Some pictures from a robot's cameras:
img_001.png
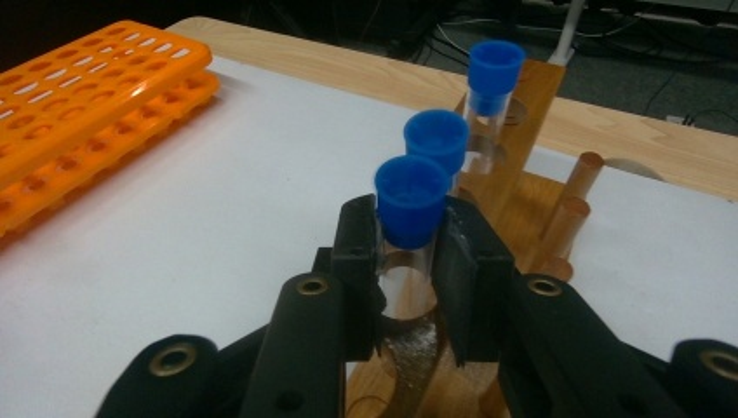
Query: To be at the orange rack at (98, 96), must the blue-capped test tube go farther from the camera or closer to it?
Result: Farther
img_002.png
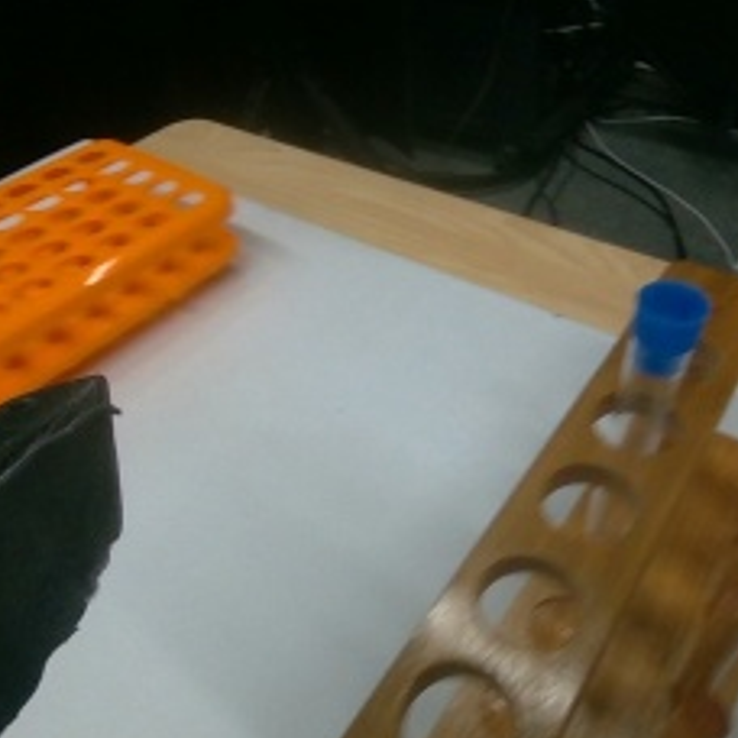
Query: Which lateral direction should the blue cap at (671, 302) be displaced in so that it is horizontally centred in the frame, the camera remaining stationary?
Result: Left
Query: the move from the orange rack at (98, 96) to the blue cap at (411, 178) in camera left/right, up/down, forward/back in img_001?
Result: Right: 200 mm, down: 74 mm, back: 195 mm
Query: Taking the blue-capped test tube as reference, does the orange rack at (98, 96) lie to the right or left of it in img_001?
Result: Left
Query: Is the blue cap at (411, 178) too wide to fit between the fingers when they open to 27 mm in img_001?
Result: No
